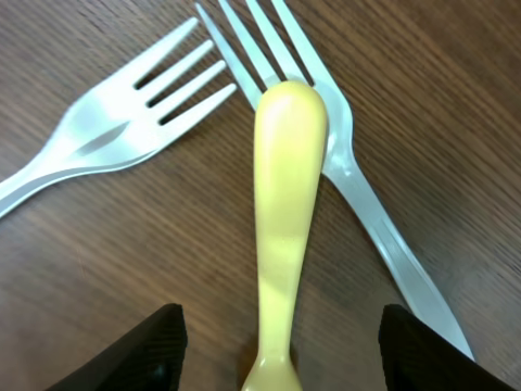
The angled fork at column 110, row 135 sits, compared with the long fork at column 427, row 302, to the left in the photo.
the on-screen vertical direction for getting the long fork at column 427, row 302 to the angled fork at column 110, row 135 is up
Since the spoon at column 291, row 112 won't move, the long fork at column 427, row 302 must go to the left in the image to meet it.
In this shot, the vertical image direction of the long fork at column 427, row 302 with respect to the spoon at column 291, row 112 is down.
